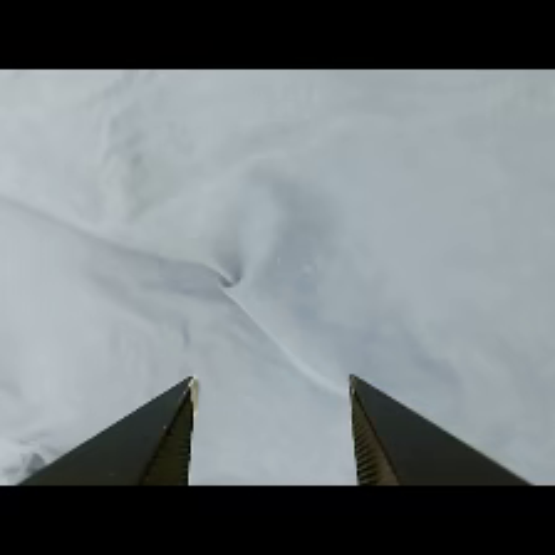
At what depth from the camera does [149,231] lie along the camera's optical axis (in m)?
0.403

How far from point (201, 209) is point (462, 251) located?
6.56 inches

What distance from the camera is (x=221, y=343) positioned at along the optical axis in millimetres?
388

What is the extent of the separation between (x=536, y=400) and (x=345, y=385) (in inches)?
4.09

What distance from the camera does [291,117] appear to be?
1.138ft

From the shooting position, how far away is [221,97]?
36.7cm

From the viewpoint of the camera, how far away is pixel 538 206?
292mm

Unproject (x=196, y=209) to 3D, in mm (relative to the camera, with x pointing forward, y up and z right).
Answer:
(383, 67, -29)

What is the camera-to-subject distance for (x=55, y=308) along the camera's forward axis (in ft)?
1.484

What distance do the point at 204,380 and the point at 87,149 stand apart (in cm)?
19.0

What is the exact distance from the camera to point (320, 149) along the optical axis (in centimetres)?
34.1

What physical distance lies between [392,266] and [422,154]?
0.064 m

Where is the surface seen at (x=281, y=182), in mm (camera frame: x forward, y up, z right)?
(355, 79, 25)

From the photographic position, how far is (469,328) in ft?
1.025

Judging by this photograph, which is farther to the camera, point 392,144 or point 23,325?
point 23,325

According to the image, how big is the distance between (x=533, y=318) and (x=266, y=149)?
0.182m

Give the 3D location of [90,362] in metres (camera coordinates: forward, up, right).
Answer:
(0.446, -0.043, -0.118)

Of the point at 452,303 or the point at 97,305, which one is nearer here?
the point at 452,303

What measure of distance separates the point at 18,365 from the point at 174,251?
18.6 cm

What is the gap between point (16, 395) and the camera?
48.6 cm
